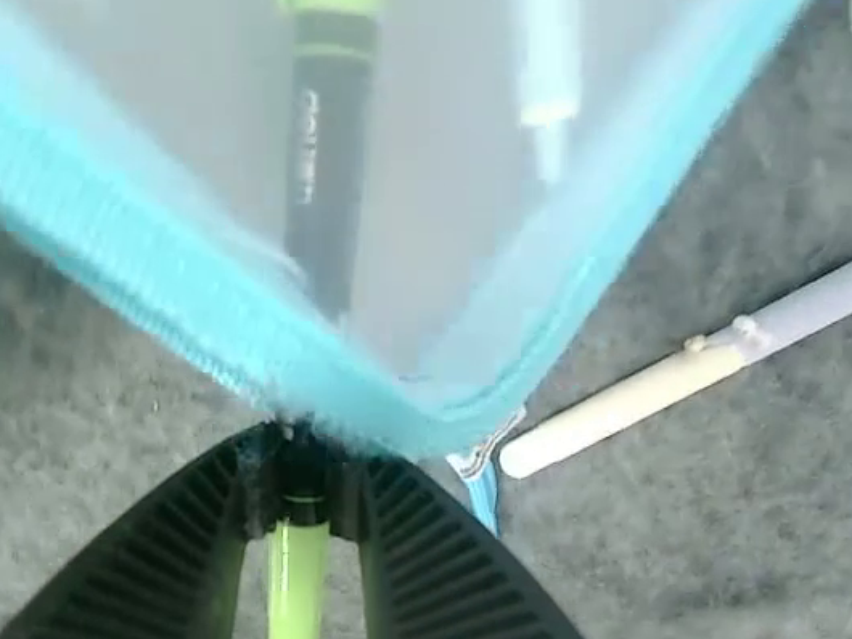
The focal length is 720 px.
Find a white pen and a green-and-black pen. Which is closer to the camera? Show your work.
White pen: pixel (695, 382), depth ≈ 20.5 cm
Green-and-black pen: pixel (296, 583), depth ≈ 13.3 cm
Depths: 13.3 < 20.5
Answer: green-and-black pen
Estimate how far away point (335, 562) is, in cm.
24.2
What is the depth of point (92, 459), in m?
0.23
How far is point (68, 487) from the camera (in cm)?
22.9
